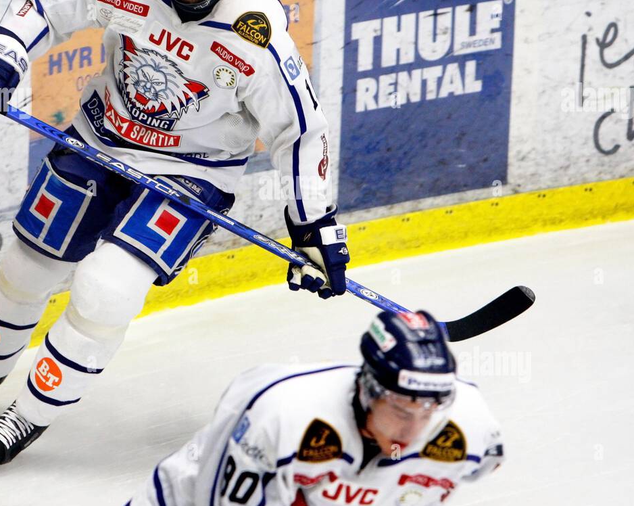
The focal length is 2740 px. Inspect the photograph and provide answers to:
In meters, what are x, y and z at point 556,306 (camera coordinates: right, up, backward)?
(0.82, -0.18, -9.32)

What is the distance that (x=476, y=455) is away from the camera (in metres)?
4.42

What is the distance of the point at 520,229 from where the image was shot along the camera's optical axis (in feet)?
34.4

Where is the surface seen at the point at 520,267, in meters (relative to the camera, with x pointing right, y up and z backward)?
(0.74, -0.05, -9.91)

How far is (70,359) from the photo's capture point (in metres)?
6.56

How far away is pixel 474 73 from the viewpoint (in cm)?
999

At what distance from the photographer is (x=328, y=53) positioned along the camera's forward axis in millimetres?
9352

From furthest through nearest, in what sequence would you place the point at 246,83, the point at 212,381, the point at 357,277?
1. the point at 357,277
2. the point at 212,381
3. the point at 246,83

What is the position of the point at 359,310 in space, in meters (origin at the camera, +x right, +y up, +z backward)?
(0.14, -0.19, -9.15)

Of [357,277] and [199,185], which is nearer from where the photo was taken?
[199,185]

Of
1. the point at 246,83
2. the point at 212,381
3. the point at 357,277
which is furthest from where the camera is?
the point at 357,277

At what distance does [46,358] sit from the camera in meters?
6.62

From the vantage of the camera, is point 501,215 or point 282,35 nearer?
point 282,35

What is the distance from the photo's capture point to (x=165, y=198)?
263 inches

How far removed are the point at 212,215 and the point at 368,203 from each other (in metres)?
3.10

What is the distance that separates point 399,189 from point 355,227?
0.26 metres

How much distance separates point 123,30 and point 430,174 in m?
3.63

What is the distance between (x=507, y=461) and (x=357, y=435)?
3153 mm

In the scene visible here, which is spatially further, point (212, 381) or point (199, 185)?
point (212, 381)

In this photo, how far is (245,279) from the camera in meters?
9.45

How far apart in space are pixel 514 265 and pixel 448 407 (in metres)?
5.86

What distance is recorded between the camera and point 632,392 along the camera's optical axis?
8138mm

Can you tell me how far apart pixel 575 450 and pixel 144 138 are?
1532mm
